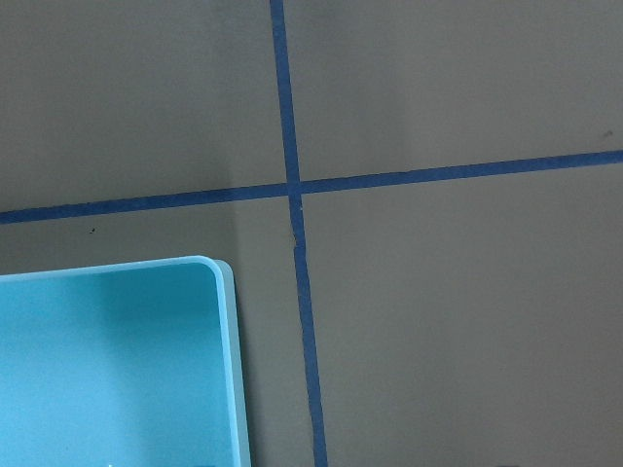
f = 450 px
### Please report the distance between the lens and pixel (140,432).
352 millimetres.

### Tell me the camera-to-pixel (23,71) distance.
348 millimetres.

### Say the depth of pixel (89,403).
350 millimetres.

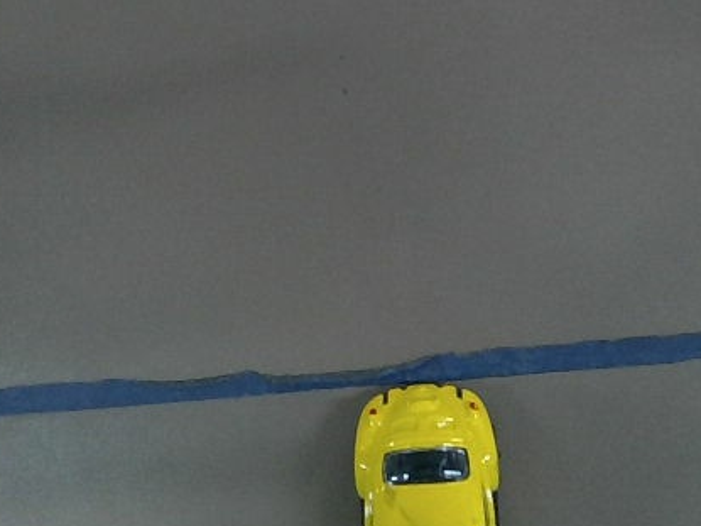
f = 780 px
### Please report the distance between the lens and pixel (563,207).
261 millimetres.

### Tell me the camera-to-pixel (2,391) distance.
281 millimetres.

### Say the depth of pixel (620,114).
259 millimetres.

